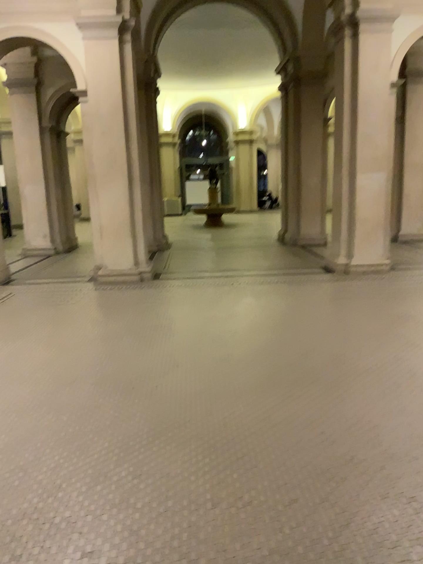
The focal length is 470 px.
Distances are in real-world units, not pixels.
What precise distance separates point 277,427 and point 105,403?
1311mm

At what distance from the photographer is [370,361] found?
421cm

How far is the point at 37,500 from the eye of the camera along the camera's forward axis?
2.43 metres

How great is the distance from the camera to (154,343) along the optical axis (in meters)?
4.78

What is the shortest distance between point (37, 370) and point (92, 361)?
49cm

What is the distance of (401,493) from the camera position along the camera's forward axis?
7.89ft

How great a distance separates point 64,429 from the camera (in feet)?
10.3

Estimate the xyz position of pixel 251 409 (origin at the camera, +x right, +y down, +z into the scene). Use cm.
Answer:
(29, 96, 336)

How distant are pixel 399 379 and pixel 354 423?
90 cm

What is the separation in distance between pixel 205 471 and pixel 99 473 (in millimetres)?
598

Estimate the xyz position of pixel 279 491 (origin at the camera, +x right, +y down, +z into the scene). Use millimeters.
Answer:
(362, 1127, 2445)

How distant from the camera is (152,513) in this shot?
91.0 inches

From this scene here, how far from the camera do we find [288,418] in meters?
3.22

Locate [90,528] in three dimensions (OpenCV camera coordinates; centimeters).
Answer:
(-57, 120, 222)

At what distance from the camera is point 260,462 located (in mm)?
2703

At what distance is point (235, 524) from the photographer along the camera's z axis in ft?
7.30
